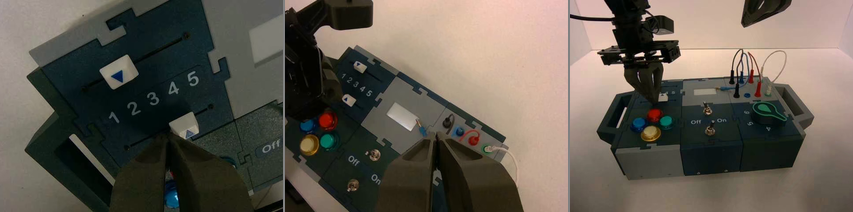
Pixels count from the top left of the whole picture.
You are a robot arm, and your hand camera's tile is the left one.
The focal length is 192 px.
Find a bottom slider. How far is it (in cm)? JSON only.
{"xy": [183, 126], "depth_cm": 13.4}
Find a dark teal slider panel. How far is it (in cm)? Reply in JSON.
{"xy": [78, 66], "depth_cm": 11.1}
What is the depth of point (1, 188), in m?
0.250
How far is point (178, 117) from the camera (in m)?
0.141
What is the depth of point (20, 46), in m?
0.178
